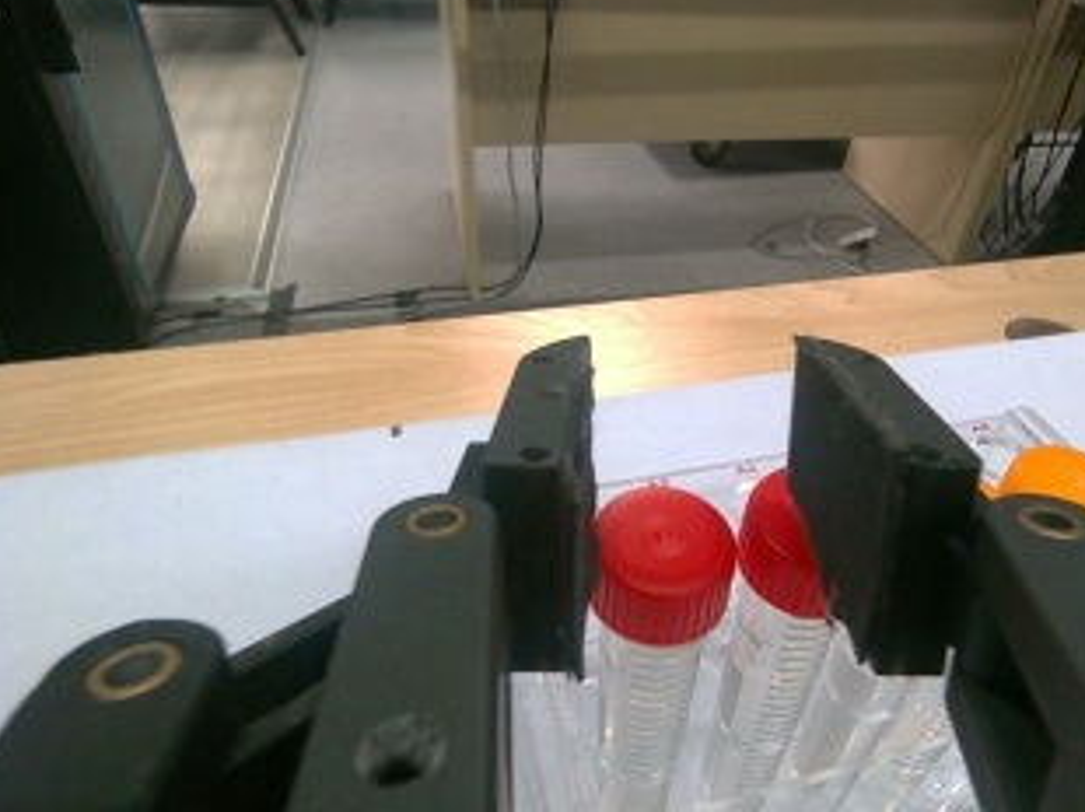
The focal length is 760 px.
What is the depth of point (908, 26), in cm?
144.6
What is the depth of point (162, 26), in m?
3.05
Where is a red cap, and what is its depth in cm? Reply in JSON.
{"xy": [663, 533], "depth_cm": 9.6}
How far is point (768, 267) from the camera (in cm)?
179.7
